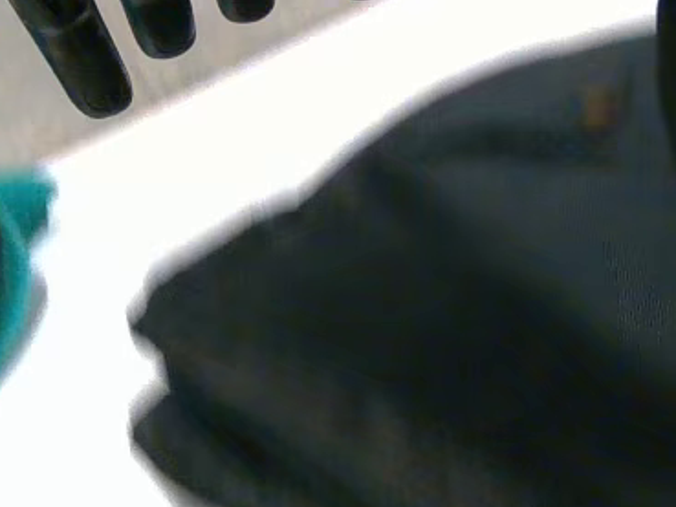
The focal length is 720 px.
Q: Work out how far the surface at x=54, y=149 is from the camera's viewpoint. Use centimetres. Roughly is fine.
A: 65 centimeters
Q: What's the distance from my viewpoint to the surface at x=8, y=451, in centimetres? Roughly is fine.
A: 28 centimeters
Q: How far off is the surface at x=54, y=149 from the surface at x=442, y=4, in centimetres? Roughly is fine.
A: 36 centimeters
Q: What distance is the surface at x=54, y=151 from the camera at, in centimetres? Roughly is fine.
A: 65 centimeters
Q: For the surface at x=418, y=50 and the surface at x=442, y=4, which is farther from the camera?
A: the surface at x=442, y=4
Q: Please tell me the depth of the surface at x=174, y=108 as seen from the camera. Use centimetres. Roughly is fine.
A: 64 centimeters
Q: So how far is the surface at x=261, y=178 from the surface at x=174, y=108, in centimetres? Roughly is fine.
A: 26 centimeters
